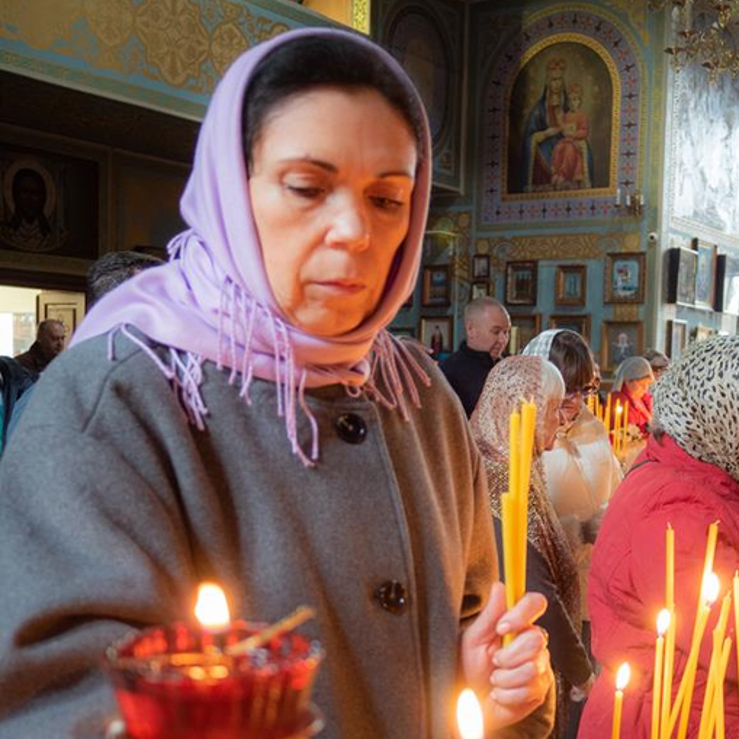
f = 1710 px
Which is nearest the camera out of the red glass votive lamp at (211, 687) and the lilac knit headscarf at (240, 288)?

the red glass votive lamp

